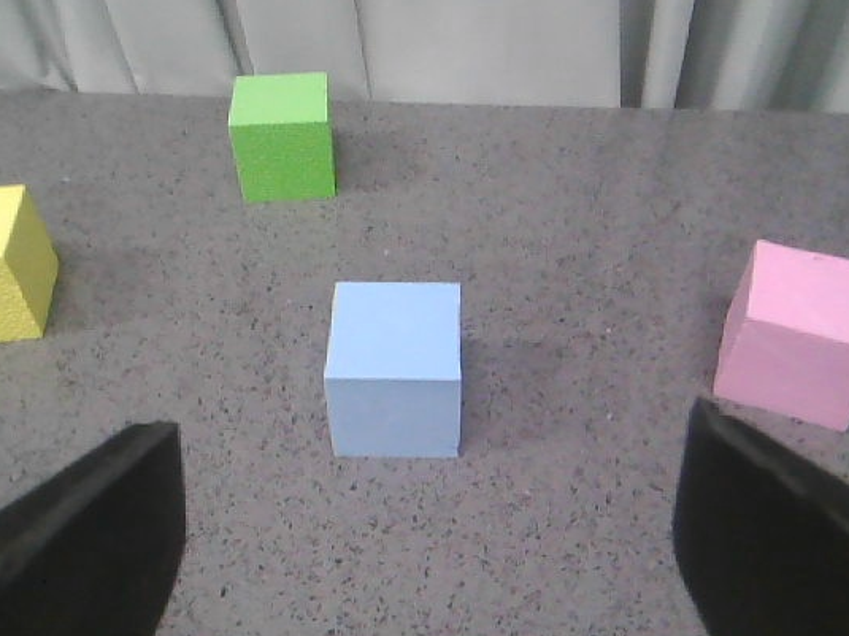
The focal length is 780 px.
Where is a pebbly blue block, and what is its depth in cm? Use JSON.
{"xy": [392, 363], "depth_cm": 33.6}
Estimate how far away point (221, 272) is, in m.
0.47
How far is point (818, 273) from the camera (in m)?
0.38
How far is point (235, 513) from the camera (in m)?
0.35
